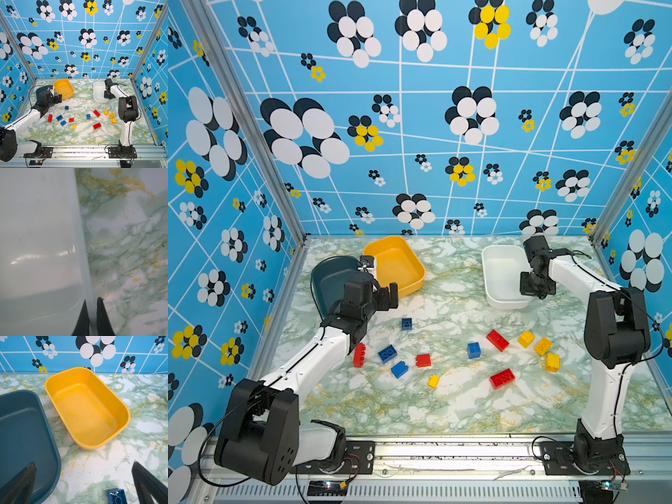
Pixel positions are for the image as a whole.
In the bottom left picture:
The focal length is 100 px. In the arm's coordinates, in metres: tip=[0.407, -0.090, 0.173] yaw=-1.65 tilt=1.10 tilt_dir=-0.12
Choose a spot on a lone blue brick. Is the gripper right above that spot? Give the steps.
Lone blue brick: pixel (116, 496)
Going straight down, the gripper lands at: (77, 478)
Gap right in the picture ~ 0.079 m
Gap up in the picture ~ -0.030 m
Picture right, in the arm's axes = (cos(yaw), sin(yaw)) = (cos(-1.65), sin(-1.65)) = (-0.079, -0.997)
Picture up, in the arm's axes = (-sin(yaw), cos(yaw)) = (0.997, -0.079)
Move = gap right * picture right + gap up * picture up = 0.079 * (-0.079, -0.997) + (-0.030) * (0.997, -0.079) = (-0.036, -0.076) m
Goal = tip + move = (0.407, -0.090) + (-0.036, -0.076) = (0.371, -0.166) m
Distance to move = sqrt((-0.036)**2 + (-0.076)**2) = 0.084 m
Lined up (within 0.02 m)? 0.084 >= 0.02, so no
